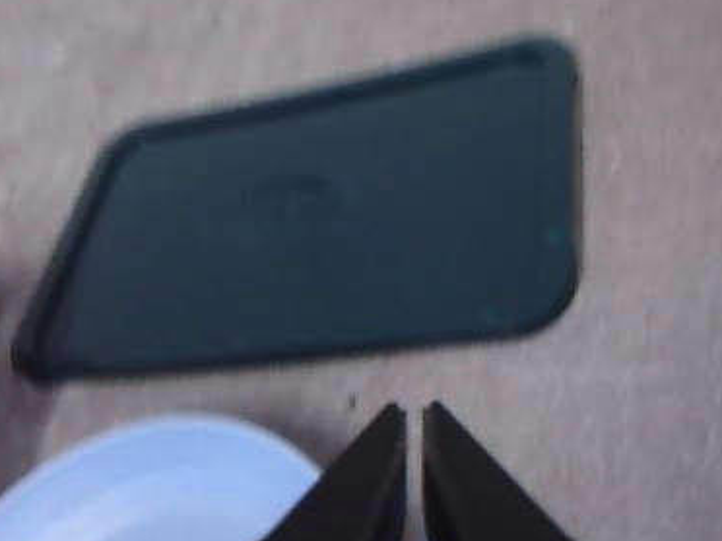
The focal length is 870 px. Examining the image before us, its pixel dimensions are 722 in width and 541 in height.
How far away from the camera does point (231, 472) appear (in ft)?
1.108

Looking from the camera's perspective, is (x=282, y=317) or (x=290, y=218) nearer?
(x=282, y=317)

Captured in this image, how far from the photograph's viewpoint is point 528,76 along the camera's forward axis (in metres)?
0.393

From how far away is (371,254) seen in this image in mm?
369

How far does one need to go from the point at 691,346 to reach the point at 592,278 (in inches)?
1.82

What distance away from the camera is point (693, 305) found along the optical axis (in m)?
0.300

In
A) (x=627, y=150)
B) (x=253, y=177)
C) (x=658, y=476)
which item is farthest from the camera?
(x=253, y=177)

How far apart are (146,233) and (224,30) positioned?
0.164 meters

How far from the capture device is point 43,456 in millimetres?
392

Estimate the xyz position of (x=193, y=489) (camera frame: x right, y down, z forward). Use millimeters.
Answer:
(-64, 84, 347)

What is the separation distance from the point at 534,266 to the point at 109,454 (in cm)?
17.8

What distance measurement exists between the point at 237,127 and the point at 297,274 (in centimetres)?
11.8

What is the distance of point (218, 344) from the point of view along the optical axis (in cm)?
37.7

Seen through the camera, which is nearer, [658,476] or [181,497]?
[658,476]

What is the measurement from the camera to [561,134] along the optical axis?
363 mm

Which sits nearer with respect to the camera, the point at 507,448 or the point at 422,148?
the point at 507,448

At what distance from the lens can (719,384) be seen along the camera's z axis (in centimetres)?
28.0

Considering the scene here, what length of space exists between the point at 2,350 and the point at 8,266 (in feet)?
0.189

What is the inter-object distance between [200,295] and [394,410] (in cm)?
28.0

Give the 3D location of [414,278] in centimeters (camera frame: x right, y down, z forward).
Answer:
(2.2, 0.3, 35.3)

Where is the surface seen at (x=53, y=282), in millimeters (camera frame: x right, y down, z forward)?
(-152, 5, 446)

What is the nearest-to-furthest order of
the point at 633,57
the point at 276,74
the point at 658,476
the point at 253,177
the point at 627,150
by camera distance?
1. the point at 658,476
2. the point at 627,150
3. the point at 633,57
4. the point at 253,177
5. the point at 276,74

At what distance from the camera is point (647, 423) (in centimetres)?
28.3
